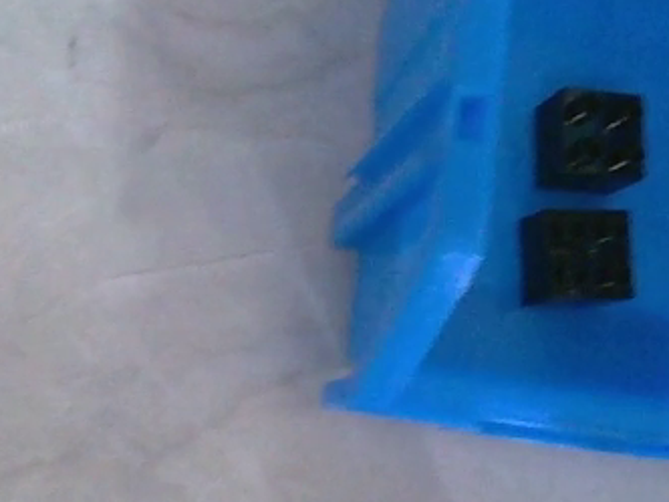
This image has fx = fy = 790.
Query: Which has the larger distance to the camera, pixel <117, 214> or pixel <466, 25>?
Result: Pixel <117, 214> is the farther one.
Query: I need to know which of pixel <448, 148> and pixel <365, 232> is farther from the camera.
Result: Pixel <365, 232> is the farther one.
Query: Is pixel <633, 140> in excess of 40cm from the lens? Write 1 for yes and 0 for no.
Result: 0
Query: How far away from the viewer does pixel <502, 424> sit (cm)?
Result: Close to 23.9cm.
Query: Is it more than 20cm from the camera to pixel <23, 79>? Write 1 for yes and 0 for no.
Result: 1
